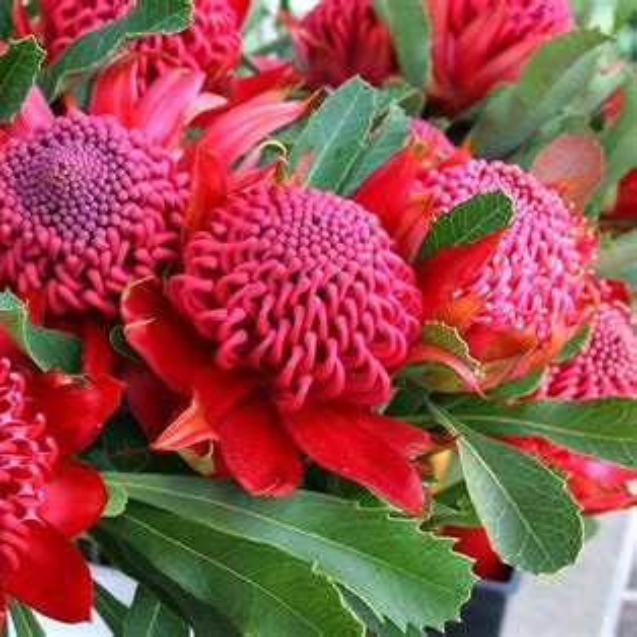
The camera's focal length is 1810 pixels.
How far is the red petal near <358, 451> from where the picture was taken? Give it in metres. Roughly is fine. 0.59
is the red petal near <358, 451> thinner than 0.04 metres across
(Y/N) Y.
Where along the depth axis is the waratah flower near <94, 181>, counting from the camera? Give it in metres. Roughly is fine. 0.62
Give the depth of the green leaf near <329, 542> relative to the camera. Give it in metres. Roughly is fine. 0.60
